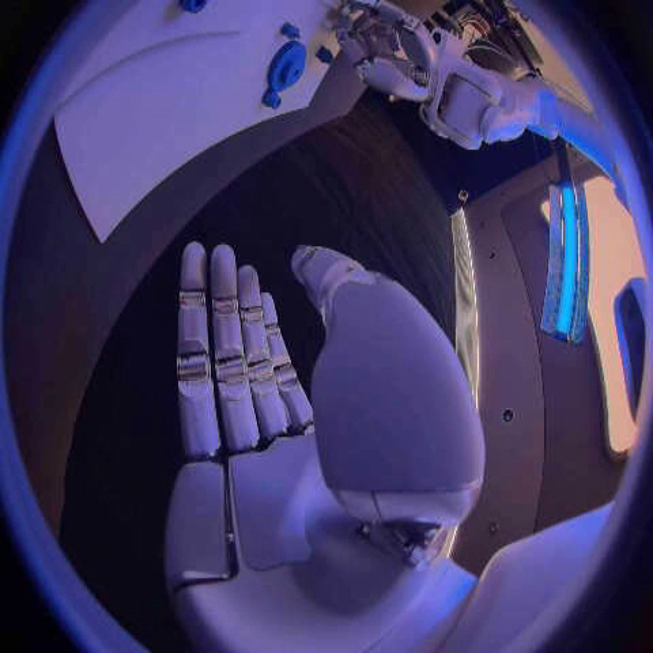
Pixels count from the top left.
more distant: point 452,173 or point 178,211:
Point 452,173
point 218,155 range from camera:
0.181 meters
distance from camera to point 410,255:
1.140 meters
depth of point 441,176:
2.005 meters
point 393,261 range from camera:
1.005 meters
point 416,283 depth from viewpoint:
1.116 meters
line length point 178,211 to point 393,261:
1.044 meters
